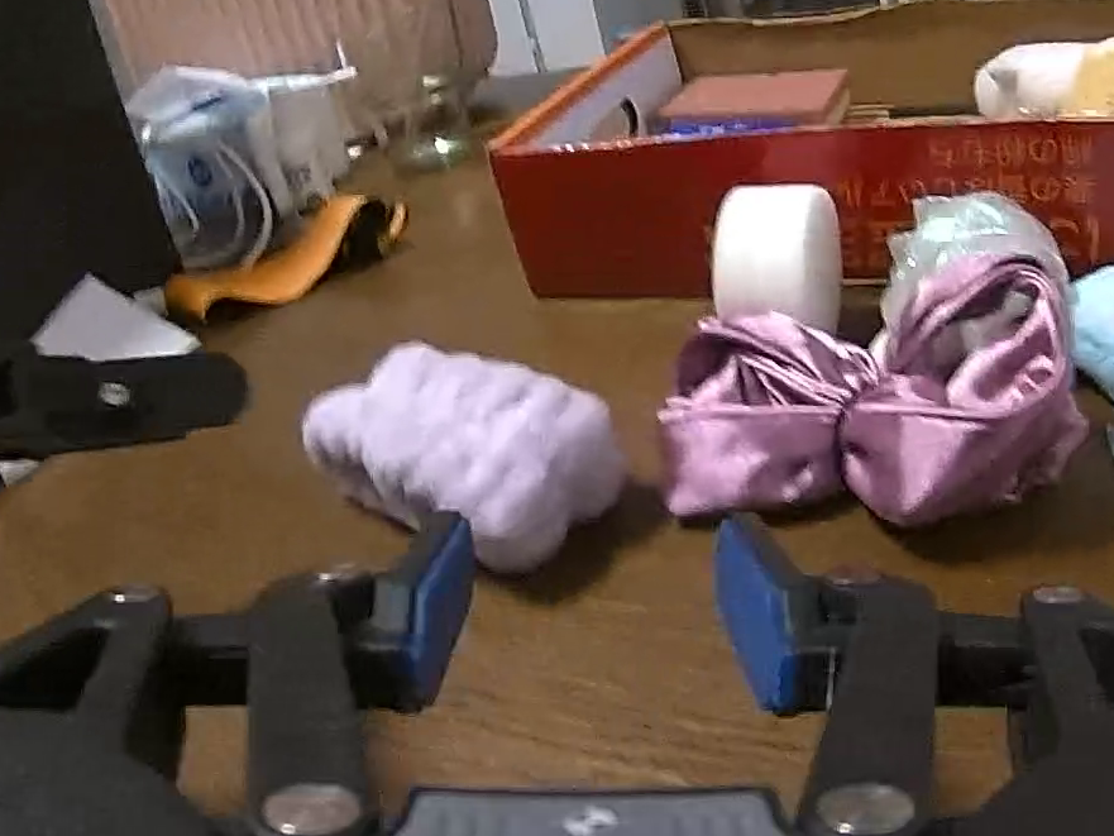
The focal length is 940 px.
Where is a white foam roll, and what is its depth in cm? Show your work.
Location: (773, 253)
Edge pixels: (711, 258), (841, 258)
Size in the image = 841 - 711 = 130 px
Real size: about 4.4 cm
Distance from the camera = focal length * real size / size in the image = 940 * 4.4 / 130 = 31.8 cm
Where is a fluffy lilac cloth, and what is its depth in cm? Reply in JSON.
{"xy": [471, 453], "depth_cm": 25.1}
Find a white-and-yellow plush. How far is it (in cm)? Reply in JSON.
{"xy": [1084, 75], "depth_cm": 38.7}
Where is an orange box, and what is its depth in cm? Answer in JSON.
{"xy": [634, 218], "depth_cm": 37.5}
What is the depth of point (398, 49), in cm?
66.3
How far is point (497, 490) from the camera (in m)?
0.244
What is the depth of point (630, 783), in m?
0.193
